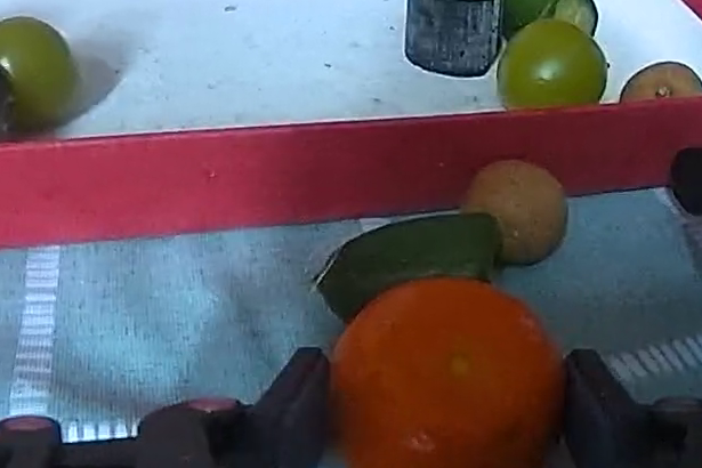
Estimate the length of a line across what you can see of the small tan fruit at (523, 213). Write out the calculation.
Actual size: about 2.7 cm
Endpoints: (486, 165), (553, 251)
Apparent size = sqrt((553 - 486)^2 + (251 - 165)^2) = 109 px
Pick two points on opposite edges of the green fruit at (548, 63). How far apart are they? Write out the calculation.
Actual size: about 3.4 cm
Endpoints: (499, 63), (605, 63)
Apparent size = 605 - 499 = 106 px
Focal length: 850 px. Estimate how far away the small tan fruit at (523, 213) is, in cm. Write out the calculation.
Depth = focal length * actual size / apparent size = 850 * 2.7 / 109 = 21.1 cm
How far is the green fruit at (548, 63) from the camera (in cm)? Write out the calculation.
Depth = focal length * actual size / apparent size = 850 * 3.4 / 106 = 27.3 cm
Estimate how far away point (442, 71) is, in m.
0.299
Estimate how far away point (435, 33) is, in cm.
29.2
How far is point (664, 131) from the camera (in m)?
0.238
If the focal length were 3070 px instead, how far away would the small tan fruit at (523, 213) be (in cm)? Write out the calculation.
Depth = focal length * actual size / apparent size = 3070 * 2.7 / 109 = 76.0 cm
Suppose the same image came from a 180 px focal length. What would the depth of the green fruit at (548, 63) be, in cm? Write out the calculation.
Depth = focal length * actual size / apparent size = 180 * 3.4 / 106 = 5.8 cm
